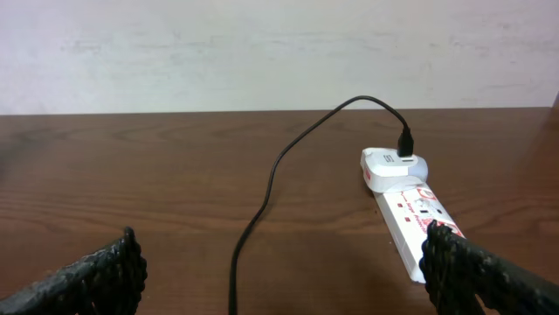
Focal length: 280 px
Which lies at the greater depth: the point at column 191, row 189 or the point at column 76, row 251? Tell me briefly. That would be the point at column 191, row 189.
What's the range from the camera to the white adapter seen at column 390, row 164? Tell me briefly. It's 32.8 centimeters away.
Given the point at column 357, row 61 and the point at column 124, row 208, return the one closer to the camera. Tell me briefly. It's the point at column 124, row 208.
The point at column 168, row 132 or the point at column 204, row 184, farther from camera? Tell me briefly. The point at column 168, row 132 is deeper.
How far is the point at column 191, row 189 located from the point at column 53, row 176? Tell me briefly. It's about 22.6 centimeters.
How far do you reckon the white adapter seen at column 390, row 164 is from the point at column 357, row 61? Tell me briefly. About 30.5 centimeters, straight-line.
